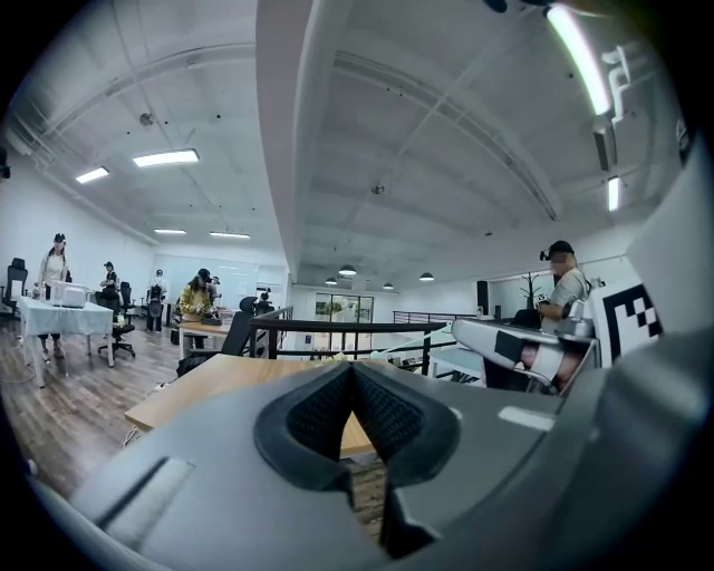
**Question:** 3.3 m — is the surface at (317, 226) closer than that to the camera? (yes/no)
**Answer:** no

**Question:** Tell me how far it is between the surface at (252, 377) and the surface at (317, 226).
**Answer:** about 4.96 m

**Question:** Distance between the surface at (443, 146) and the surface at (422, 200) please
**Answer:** about 1.51 m

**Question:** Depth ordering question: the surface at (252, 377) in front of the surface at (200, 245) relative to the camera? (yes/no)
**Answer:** yes

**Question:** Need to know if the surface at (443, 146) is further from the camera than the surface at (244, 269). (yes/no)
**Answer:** no

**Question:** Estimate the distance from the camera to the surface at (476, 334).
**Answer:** about 0.13 m

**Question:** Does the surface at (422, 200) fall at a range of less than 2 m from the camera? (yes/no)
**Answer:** no

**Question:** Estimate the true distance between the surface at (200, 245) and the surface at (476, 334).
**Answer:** about 7.05 m

